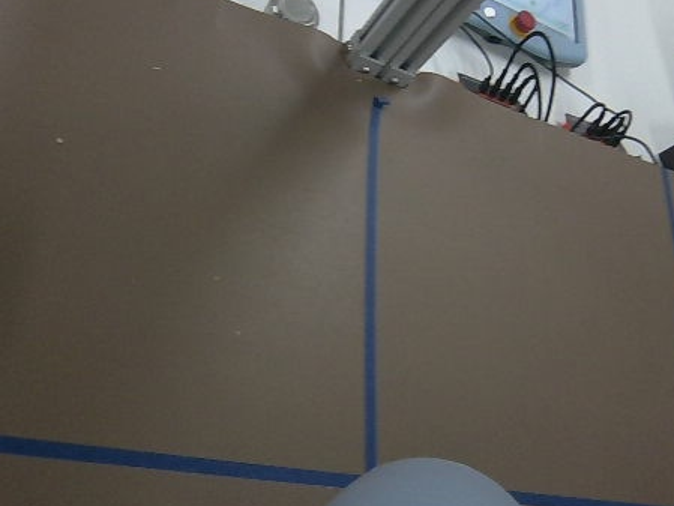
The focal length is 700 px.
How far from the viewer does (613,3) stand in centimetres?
111.8

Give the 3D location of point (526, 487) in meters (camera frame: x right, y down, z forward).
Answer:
(0.159, 0.197, 0.588)

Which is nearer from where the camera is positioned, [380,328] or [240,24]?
[380,328]

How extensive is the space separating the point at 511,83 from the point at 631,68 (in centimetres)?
33.0

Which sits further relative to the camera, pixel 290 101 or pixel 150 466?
pixel 290 101

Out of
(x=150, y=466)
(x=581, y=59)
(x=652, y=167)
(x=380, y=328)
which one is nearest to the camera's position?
(x=150, y=466)

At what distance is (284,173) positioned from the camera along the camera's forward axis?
58.9cm

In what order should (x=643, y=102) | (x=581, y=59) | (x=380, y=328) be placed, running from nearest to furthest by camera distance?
1. (x=380, y=328)
2. (x=581, y=59)
3. (x=643, y=102)

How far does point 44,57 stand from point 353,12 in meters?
0.421

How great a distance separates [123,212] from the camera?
1.696 ft

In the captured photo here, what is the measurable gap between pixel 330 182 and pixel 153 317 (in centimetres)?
19.6

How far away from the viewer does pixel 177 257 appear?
0.523 meters

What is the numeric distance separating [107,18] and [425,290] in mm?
349

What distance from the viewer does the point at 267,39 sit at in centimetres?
63.2

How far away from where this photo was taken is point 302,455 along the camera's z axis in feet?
1.682

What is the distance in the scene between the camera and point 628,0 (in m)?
1.142

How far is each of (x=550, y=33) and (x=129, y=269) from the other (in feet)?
2.344

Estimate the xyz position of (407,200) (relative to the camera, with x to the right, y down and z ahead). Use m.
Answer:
(0.065, -0.048, 0.638)

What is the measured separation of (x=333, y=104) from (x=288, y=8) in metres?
0.161

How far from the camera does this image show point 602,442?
0.641 m

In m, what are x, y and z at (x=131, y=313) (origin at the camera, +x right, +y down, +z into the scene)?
(-0.144, 0.042, 0.494)

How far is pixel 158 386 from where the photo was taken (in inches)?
19.10

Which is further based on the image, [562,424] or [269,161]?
[562,424]
